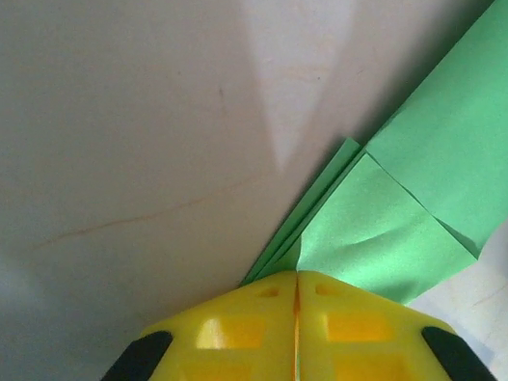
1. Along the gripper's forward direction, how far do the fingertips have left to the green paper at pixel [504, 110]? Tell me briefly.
38 mm or so.
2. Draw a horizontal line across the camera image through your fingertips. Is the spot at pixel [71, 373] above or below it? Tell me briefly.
The spot at pixel [71, 373] appears below the fingertips in the camera image.
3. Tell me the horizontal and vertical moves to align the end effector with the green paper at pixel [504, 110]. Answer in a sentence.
Go 63 mm right and 33 mm up.
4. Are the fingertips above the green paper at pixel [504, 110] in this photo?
No.
